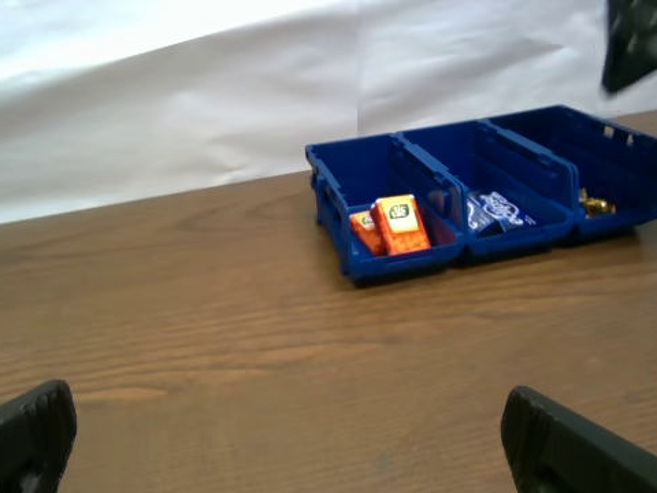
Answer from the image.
depth from camera for the spot at pixel (x=585, y=155)
Tell me briefly.
Answer:
49.7 centimeters, roughly.
When you look at this photo, can you tell me which of the two, the spot at pixel (x=114, y=102) or the spot at pixel (x=593, y=67), is positioned farther away from the camera that took it? Tell me briefly.
Answer:
Looks like the spot at pixel (x=593, y=67).
What's the straight distance from the spot at pixel (x=593, y=67) over to the spot at pixel (x=585, y=155)? Tell me briefly.
Answer:
Around 25.5 centimeters.
How far away does the spot at pixel (x=185, y=171) sit from the point where this was shot? Tell me briefly.
Answer:
58.6 centimeters or so.
What is the Euclidean distance between the spot at pixel (x=74, y=273) and the spot at pixel (x=114, y=102)? Tell me briefly.
Answer:
That's roughly 21.8 centimeters.
Need depth of the spot at pixel (x=222, y=126) from the camera. Tell me briefly.
Answer:
The depth is 56.7 centimeters.
Need depth of the spot at pixel (x=74, y=273) from the camera. Tell me briefly.
Answer:
44.3 centimeters or so.
what is distance of the spot at pixel (x=297, y=104) to the camera
Tell me briefly.
Answer:
Somewhere near 57.8 centimeters.
